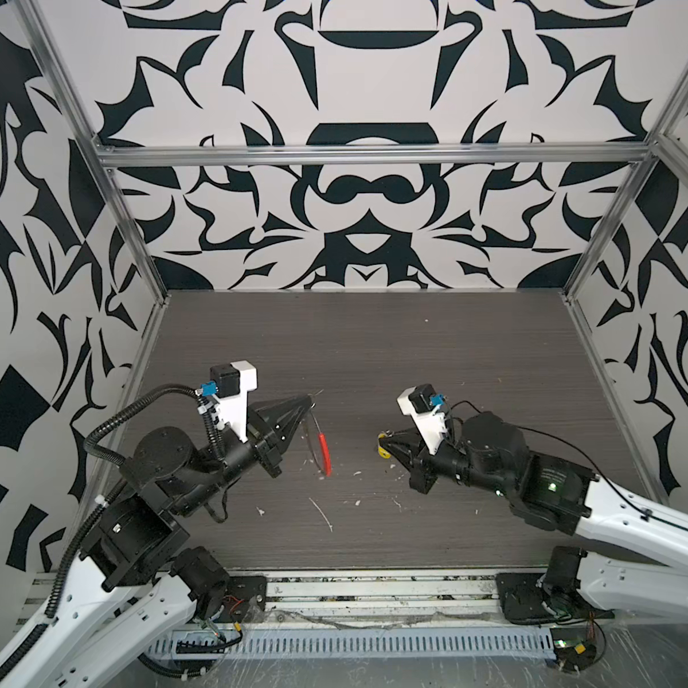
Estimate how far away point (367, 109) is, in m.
0.895
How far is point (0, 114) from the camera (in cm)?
70.0
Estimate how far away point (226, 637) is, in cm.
71.8
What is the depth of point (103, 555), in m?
0.456
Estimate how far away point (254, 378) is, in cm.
51.2
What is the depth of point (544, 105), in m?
0.893
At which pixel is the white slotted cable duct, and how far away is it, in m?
(515, 641), 0.716 m
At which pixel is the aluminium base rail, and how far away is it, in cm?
(300, 600), 76.3 cm
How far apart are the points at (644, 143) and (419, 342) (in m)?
0.656
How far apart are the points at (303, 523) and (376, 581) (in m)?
0.172
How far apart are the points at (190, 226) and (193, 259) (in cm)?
11.0
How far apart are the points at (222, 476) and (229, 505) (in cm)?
8.0
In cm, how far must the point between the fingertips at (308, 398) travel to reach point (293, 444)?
6.4
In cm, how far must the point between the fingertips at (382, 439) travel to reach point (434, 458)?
10.9
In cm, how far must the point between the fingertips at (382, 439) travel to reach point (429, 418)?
12.4
